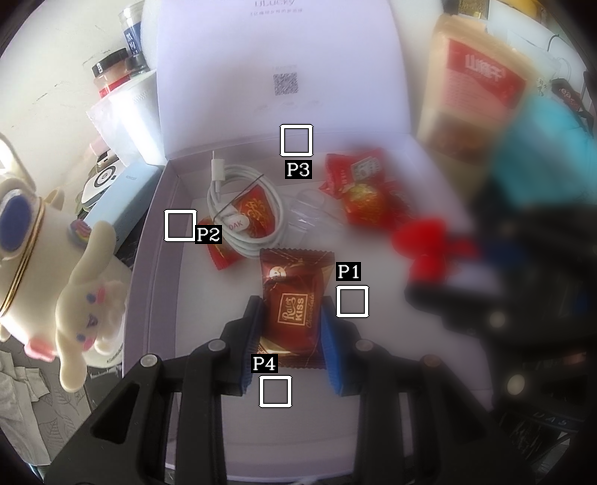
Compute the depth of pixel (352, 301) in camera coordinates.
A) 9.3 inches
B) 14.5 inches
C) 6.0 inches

C

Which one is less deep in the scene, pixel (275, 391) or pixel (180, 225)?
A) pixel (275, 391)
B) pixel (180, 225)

A

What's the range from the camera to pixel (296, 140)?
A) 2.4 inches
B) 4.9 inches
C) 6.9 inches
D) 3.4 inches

C

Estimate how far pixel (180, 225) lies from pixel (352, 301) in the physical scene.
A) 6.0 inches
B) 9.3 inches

A

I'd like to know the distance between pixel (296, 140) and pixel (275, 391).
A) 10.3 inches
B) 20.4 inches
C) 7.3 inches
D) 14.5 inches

C

